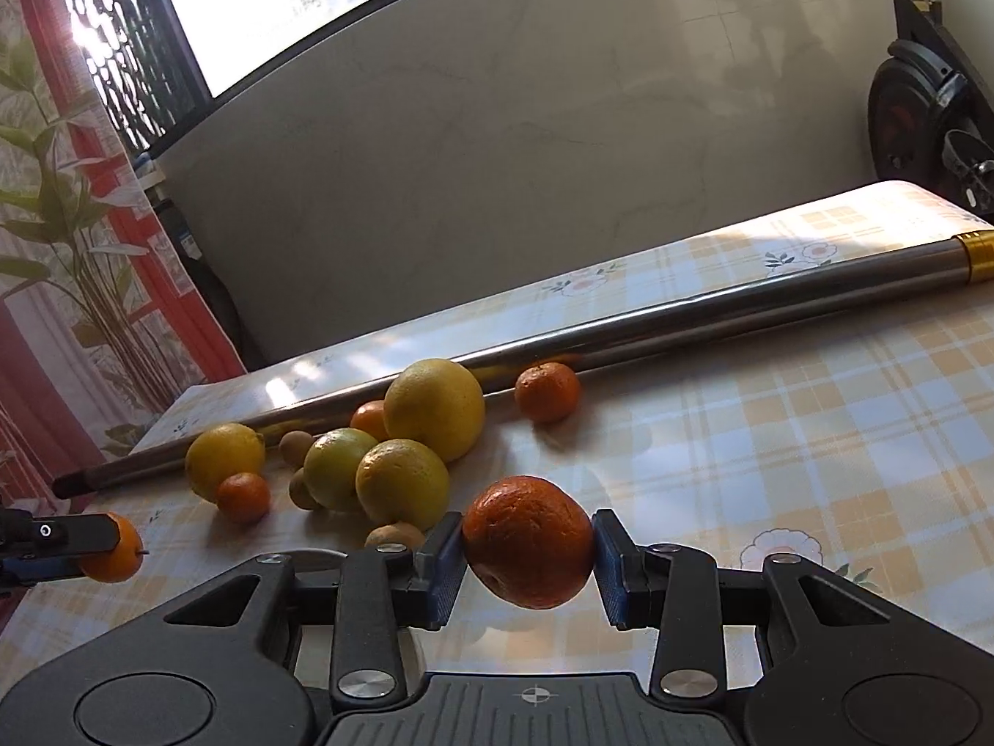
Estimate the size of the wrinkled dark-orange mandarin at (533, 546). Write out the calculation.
True span ~ 3.3 cm
Endpoints: (481, 494), (579, 592)
Span in the image = sqrt((579 - 481)**2 + (592 - 494)**2) = 139 px
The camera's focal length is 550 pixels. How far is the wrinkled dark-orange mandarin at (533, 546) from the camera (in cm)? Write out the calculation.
Distance from the camera = focal length * true span / span in the image = 550 * 3.3 / 139 = 13.1 cm
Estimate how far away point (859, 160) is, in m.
1.17
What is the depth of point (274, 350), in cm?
176.6
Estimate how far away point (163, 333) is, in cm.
91.9
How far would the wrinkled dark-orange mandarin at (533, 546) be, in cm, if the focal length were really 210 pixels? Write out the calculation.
Distance from the camera = focal length * true span / span in the image = 210 * 3.3 / 139 = 5.0 cm
